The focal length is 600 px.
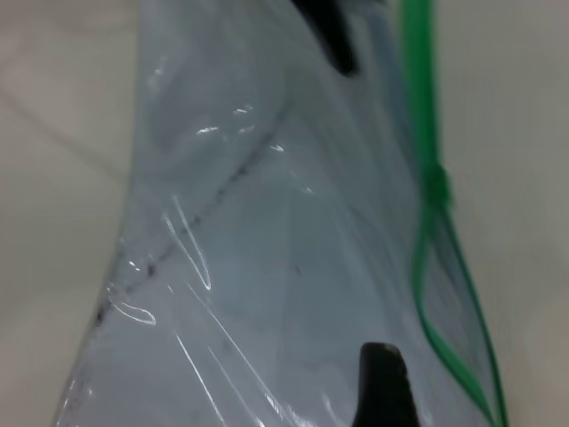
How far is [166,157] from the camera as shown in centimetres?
37.5

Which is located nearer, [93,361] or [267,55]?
[93,361]

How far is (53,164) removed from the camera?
0.373m

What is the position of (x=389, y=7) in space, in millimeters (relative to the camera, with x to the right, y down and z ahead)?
(71, -138, 406)

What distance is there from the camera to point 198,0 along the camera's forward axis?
40.6cm

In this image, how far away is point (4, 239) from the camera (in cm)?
35.7

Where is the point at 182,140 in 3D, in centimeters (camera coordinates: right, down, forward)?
(-6.4, -4.6, 37.8)

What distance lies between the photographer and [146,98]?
0.387 meters

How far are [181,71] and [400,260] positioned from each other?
0.610 ft

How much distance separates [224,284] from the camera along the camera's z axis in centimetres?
35.1

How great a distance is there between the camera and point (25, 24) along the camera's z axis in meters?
0.401

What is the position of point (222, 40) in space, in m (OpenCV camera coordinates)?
(-0.041, -0.114, 0.397)

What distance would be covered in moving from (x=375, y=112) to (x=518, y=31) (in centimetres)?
11.9

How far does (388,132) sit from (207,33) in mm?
136

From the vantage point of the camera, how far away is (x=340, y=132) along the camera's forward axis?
1.239 ft

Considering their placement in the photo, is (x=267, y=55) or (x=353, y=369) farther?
(x=267, y=55)

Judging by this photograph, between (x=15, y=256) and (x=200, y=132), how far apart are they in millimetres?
133

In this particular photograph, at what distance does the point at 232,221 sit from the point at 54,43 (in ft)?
0.562

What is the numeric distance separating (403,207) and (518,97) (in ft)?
0.362

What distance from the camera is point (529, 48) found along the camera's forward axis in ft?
1.332
